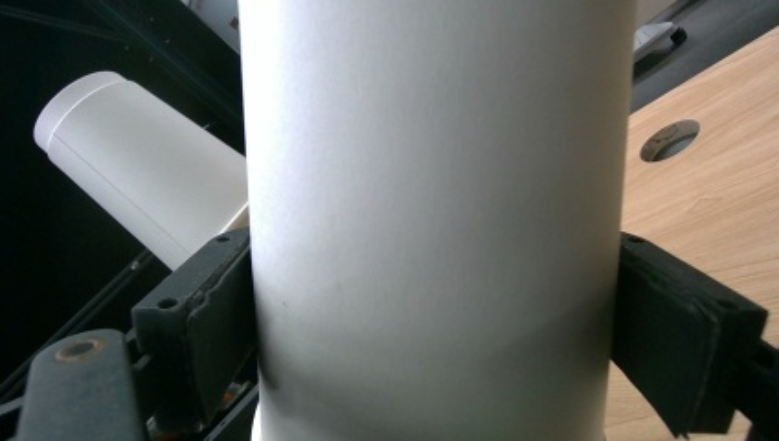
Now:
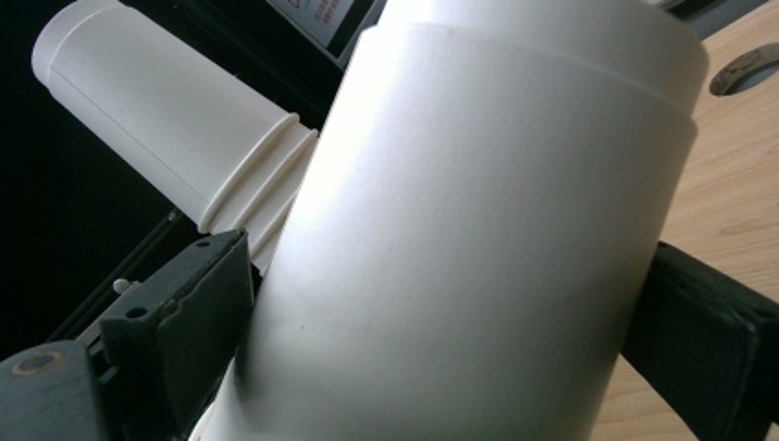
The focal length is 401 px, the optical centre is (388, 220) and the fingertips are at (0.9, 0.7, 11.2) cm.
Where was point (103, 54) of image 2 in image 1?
[105, 124]
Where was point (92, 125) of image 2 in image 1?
[86, 186]
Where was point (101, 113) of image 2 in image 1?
[98, 176]
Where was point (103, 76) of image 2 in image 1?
[103, 143]
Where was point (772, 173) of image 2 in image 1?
[692, 231]
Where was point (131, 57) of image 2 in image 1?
[130, 127]
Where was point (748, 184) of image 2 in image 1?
[674, 240]
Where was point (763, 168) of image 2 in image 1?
[685, 225]
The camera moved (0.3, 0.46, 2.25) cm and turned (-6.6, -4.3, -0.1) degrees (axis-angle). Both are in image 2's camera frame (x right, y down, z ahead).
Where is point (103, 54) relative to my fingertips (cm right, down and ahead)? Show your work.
In image 1: (105, 124)
Lens distortion: small
With the camera's turn undone = (105, 124) rotated by (6.6, 4.3, 0.1) degrees = (140, 79)
Disparity in x = 140 − 103 = 37 px
Pixels from centre = 140 − 388 = -248 px
Depth = (focal length × move right − pixels from centre × move ahead) / disparity = (401 × 0.3 − (-248) × 2.25) / 37 = (120.3 − (-558)) / 37 = 678.3 / 37 = 18.3 cm
Right of the camera ≈ -13.2 cm
Down from the camera ≈ -7.7 cm
Offset = (right, down, depth) − fingertips = (-13.2, -7.7, 18.3) − (0.9, 0.7, 11.2) = (-14.1, -8.4, 7.1) cm
If I closed now, would that point be between the fingertips? no
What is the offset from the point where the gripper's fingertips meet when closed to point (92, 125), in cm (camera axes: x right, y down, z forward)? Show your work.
In image 1: (86, 186)
Lens distortion: small
With the camera's turn undone = (86, 186) rotated by (6.6, 4.3, 0.1) degrees = (127, 141)
Disparity in x = 127 − 92 = 35 px
Pixels from centre = 127 − 388 = -261 px
Depth = (focal length × move right − pixels from centre × move ahead) / disparity = (401 × 0.3 − (-261) × 2.25) / 35 = (120.3 − (-587.25)) / 35 = 707.55 / 35 = 20.2 cm
Right of the camera ≈ -15.1 cm
Down from the camera ≈ -4.8 cm
Offset = (right, down, depth) − fingertips = (-15.1, -4.8, 20.2) − (0.9, 0.7, 11.2) = (-16.0, -5.5, 9.0) cm
If I closed now, would that point be between the fingertips? no
